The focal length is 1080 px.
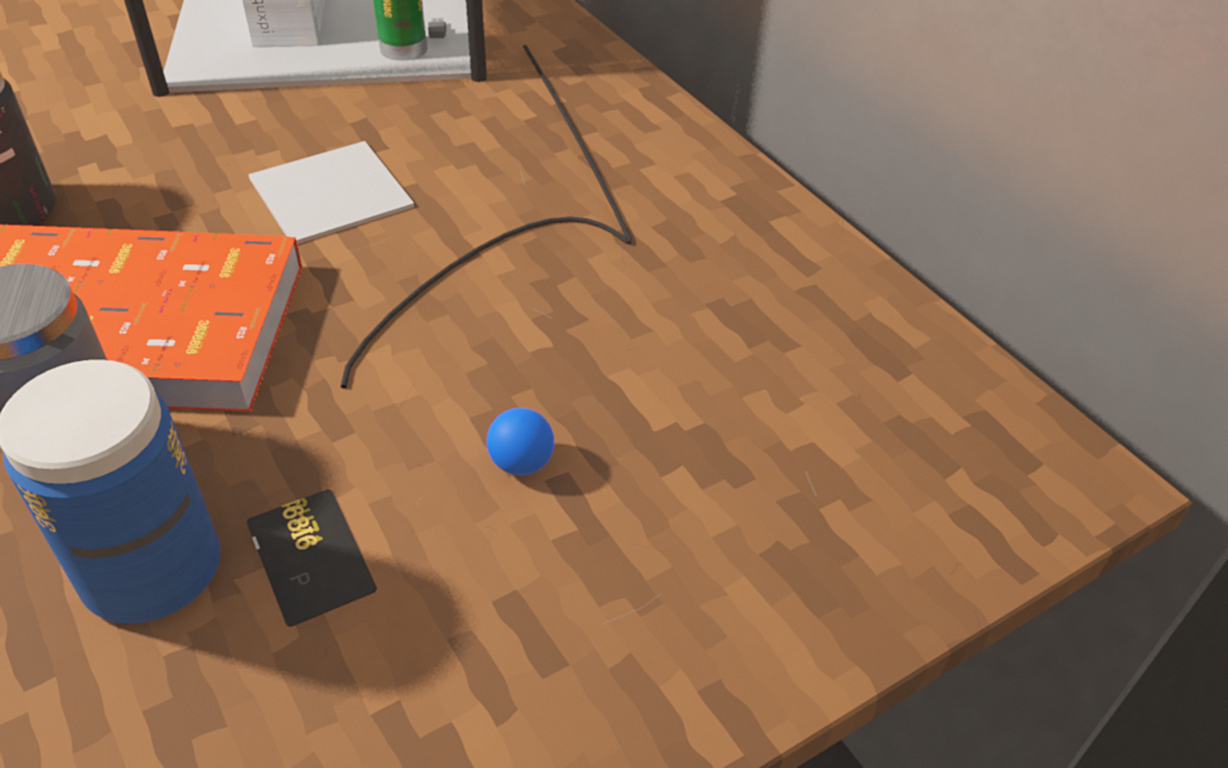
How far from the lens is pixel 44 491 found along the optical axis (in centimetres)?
52.6

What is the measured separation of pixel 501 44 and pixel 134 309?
49.3cm

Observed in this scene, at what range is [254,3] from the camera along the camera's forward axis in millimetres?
1024

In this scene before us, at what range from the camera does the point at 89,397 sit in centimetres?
54.5

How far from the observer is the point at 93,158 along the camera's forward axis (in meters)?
0.927

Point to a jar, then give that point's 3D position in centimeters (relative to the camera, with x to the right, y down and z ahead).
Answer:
[110, 489], at (-24.7, 5.1, 53.1)

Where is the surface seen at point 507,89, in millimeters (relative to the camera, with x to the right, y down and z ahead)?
(-100, -278, 1026)

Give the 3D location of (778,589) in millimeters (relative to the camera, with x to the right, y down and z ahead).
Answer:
(97, 122, 641)

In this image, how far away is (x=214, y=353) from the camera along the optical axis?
0.724 meters

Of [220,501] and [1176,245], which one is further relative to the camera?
[1176,245]

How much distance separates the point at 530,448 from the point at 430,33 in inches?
22.61

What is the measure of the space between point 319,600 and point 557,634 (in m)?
0.139

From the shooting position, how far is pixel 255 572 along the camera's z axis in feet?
2.095

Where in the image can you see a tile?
(330, 192)

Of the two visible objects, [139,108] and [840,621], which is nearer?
[840,621]

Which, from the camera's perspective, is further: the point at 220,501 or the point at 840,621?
the point at 220,501

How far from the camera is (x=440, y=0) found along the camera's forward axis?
3.723ft

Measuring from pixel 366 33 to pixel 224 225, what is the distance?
0.315 meters

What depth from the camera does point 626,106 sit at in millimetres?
1012
